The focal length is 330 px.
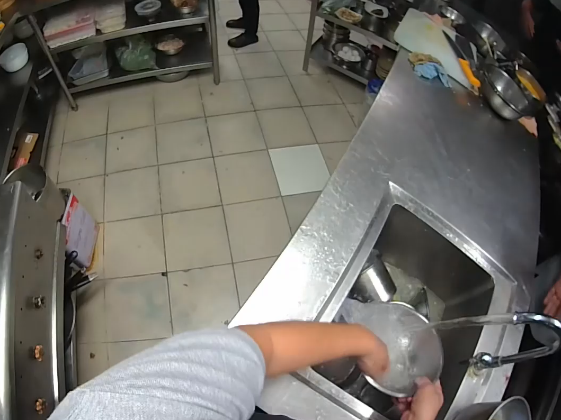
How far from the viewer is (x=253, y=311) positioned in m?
0.562

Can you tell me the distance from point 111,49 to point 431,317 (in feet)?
7.157

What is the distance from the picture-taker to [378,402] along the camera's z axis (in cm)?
68.3

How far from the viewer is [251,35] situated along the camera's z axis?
2.186 metres

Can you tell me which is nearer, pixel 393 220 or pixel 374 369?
pixel 374 369

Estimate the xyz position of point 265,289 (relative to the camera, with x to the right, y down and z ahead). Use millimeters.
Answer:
(-23, 144, 587)

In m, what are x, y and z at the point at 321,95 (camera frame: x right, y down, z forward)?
(0.301, -0.742, 2.058)

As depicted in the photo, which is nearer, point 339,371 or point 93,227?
point 339,371

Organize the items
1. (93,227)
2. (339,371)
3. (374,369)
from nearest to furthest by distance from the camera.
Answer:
(374,369) < (339,371) < (93,227)

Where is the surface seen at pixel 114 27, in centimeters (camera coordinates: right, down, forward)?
(-83.7, -102.4, 141.0)

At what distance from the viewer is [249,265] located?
147.4 cm

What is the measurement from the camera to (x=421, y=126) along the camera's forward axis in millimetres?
835

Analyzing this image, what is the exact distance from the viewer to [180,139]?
5.740ft

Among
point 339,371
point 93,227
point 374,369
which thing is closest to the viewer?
point 374,369

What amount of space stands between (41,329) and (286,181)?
51.98 inches

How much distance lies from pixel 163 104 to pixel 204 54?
0.417 meters

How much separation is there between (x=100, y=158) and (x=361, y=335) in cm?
169.5

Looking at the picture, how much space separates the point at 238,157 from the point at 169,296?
2.701 ft

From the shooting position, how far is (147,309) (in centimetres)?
132.3

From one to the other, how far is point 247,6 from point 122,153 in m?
1.429

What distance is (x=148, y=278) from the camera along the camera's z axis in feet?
4.474

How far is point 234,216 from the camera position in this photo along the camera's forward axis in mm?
1585
